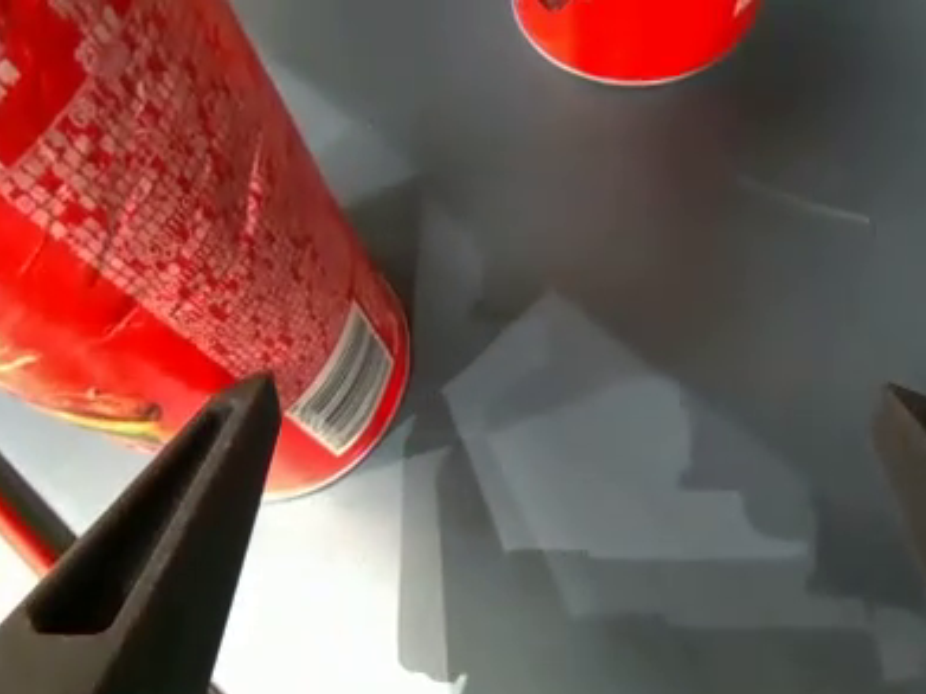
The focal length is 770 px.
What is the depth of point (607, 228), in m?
0.214
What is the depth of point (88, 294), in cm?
9.4
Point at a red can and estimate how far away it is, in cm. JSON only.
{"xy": [631, 43], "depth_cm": 21.2}
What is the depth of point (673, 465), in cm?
19.3
